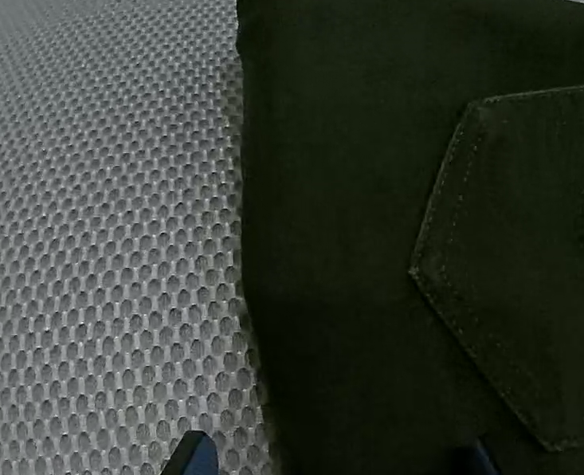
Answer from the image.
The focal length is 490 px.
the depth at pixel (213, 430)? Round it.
Its depth is about 12 cm.

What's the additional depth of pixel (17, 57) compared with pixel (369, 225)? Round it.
It's 7 cm deeper.

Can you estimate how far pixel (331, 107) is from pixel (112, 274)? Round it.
Somewhere around 8 cm.

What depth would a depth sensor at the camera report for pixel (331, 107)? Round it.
About 15 cm from the camera.

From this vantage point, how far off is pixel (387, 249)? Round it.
Somewhere near 13 cm.

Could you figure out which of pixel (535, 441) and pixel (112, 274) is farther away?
Pixel (112, 274) lies farther out.

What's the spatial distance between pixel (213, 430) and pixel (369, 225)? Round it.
Around 7 cm, point to point.

